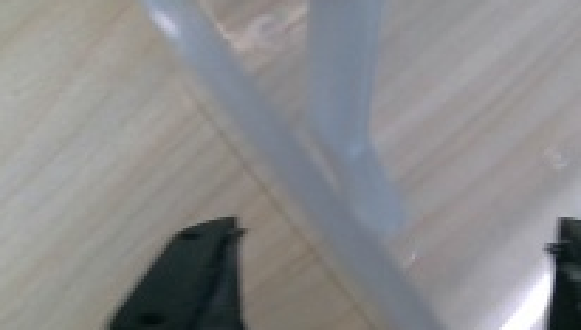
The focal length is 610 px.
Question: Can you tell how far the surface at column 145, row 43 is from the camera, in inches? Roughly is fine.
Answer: 7 inches or so.

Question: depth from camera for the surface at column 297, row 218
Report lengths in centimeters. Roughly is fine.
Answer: Somewhere near 17 centimeters.

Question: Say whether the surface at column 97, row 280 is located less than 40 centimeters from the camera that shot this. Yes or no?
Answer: Yes.

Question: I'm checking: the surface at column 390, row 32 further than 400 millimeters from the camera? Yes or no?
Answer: No.

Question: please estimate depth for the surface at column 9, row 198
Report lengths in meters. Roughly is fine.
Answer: 0.17 meters.

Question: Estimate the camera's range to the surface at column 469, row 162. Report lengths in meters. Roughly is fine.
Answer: Estimated at 0.18 meters.

